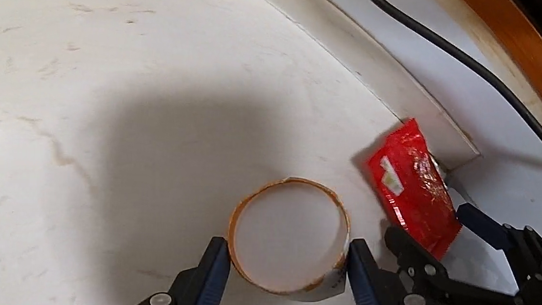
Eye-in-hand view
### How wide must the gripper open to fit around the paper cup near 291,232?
1.8 inches

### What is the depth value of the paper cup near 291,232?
4.3 inches

